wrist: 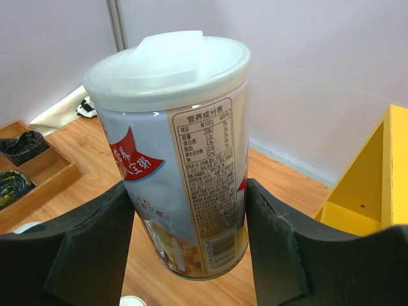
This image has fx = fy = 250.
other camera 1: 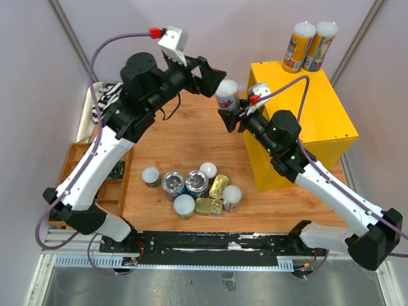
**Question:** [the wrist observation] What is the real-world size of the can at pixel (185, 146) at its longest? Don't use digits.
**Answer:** one hundred thirty-one millimetres

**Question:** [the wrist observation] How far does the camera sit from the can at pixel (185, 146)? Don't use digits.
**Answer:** eighty-seven millimetres

